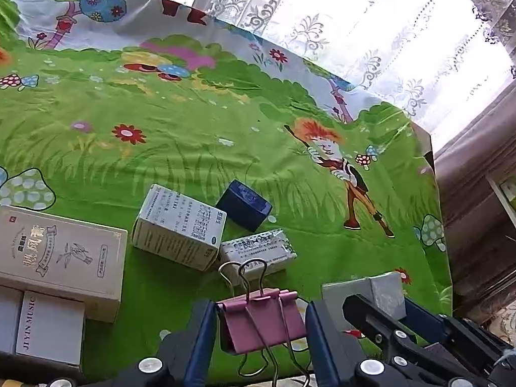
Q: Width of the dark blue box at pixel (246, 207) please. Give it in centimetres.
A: 4.8
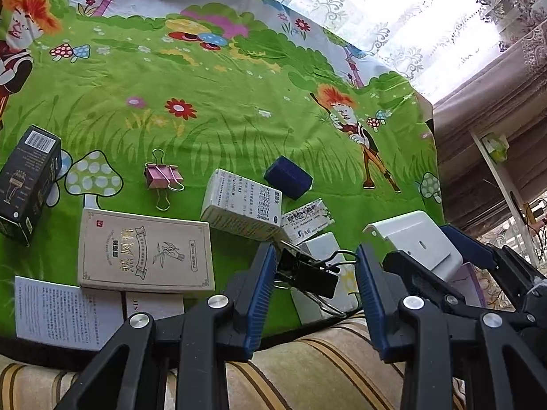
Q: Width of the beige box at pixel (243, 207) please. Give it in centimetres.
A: 7.2
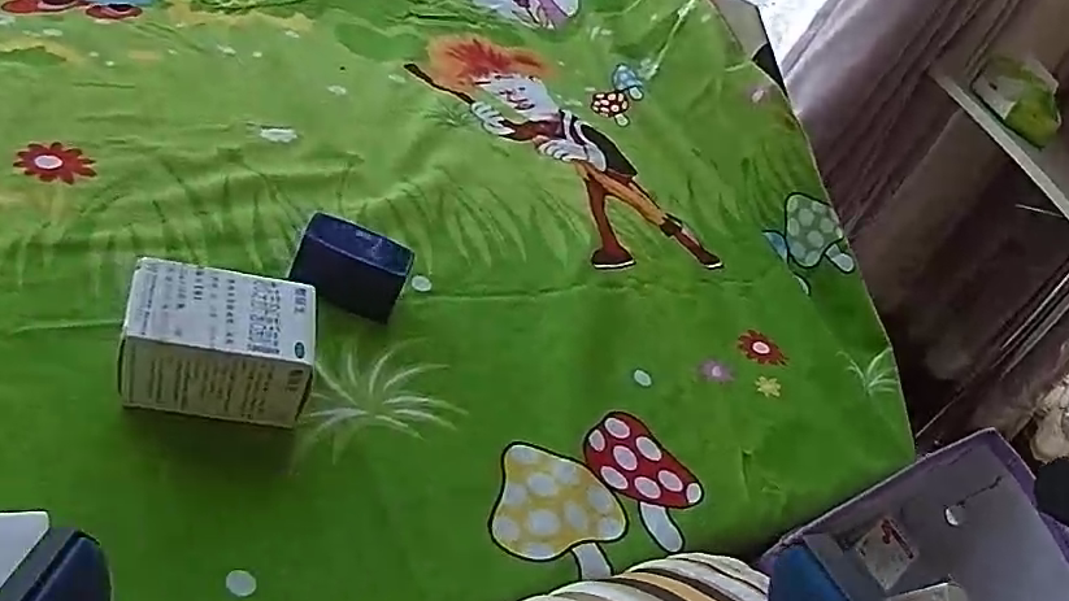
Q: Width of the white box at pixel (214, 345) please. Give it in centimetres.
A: 6.8
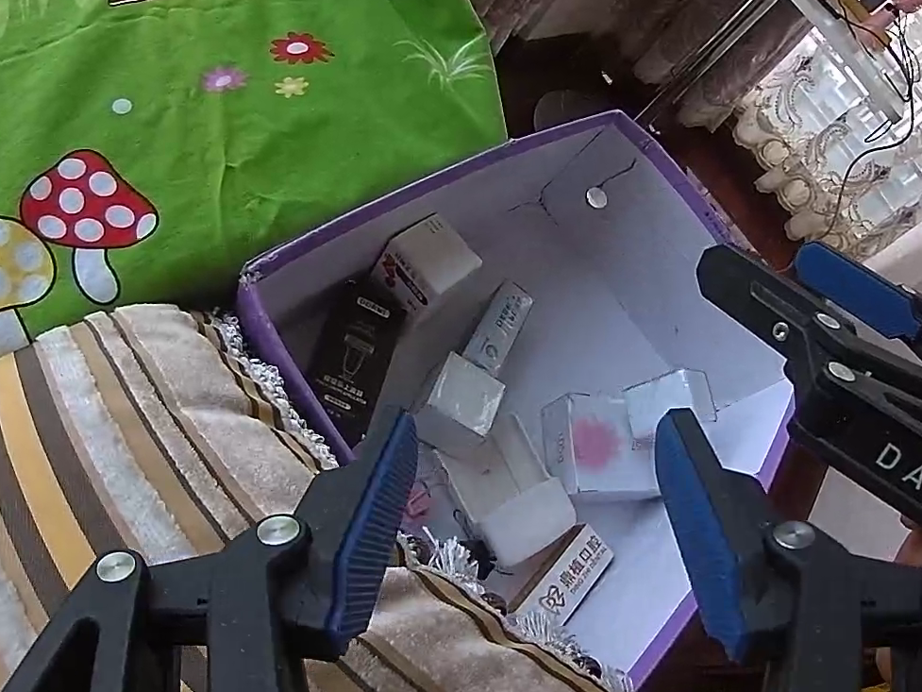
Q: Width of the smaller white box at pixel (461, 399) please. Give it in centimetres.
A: 4.2
